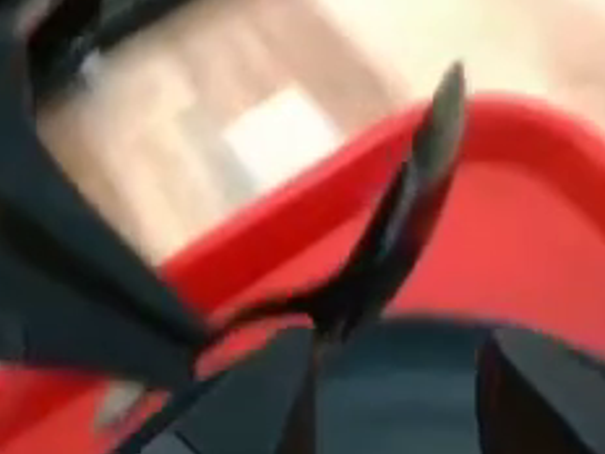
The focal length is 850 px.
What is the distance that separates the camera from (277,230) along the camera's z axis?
337 mm

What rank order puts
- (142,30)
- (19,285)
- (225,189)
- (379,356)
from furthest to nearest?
(142,30) > (225,189) > (379,356) > (19,285)

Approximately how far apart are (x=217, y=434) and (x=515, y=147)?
11.18 inches

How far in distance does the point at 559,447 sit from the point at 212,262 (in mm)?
262

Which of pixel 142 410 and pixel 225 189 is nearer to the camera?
pixel 142 410

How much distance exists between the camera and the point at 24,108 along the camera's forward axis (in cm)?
17.2

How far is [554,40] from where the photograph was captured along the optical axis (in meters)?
0.37

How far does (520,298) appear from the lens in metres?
0.30

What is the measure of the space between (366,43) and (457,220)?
0.11m

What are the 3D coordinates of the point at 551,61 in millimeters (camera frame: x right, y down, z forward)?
(107, -71, 360)

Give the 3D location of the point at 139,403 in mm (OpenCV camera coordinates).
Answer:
(-61, 66, 317)

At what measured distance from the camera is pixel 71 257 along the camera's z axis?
0.17 m

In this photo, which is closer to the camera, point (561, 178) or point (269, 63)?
point (561, 178)

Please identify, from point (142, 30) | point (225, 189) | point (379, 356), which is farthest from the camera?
point (142, 30)

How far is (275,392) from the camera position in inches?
3.22

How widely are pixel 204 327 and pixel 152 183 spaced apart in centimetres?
22.8

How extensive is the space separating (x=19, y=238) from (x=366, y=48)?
25.8 cm

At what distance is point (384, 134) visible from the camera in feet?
1.13

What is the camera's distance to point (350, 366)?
11.31 inches

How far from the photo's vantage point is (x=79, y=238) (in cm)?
16.8

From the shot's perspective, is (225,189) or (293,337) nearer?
(293,337)

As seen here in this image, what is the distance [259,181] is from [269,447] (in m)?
0.31

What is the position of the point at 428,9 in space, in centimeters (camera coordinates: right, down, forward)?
(6.0, -10.3, 39.9)
